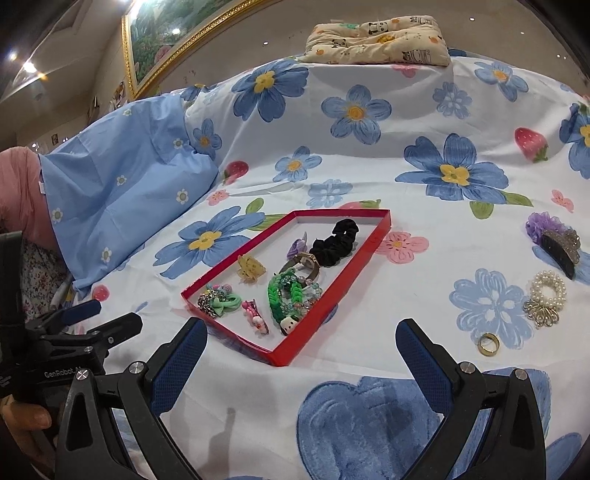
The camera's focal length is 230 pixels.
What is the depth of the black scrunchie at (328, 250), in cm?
33.8
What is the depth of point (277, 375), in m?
0.153
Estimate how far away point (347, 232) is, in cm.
32.3
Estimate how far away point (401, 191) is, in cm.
41.7
